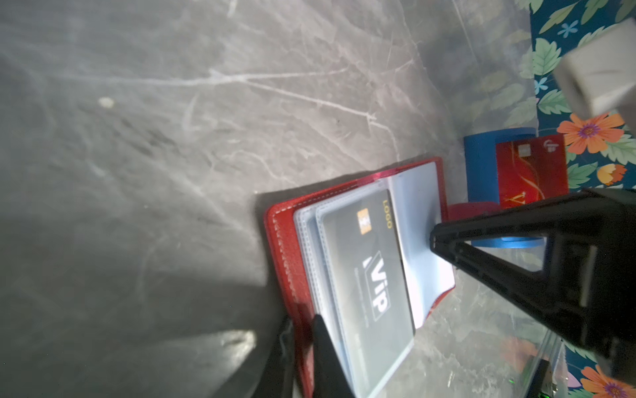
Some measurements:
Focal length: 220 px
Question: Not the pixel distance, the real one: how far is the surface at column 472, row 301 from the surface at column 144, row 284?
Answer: That's roughly 0.272 metres.

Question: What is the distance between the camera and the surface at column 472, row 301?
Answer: About 0.221 metres.

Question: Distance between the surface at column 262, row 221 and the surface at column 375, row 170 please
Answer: About 0.079 metres apart.

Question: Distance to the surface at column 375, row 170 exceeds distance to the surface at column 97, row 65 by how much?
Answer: Just about 0.072 metres.

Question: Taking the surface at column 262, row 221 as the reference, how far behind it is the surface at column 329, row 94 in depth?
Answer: by 0.026 metres

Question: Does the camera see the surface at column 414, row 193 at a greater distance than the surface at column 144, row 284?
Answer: yes

